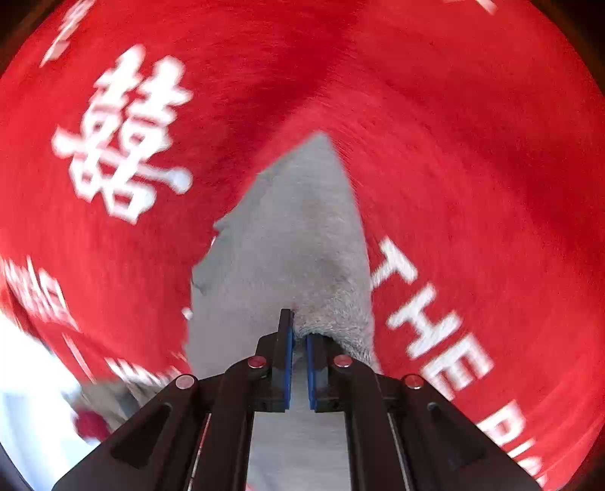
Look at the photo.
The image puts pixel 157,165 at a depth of nine inches.
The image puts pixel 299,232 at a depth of six inches.
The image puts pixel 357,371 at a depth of three inches.
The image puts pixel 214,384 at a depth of three inches.
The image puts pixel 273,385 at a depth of three inches.
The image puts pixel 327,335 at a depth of four inches.
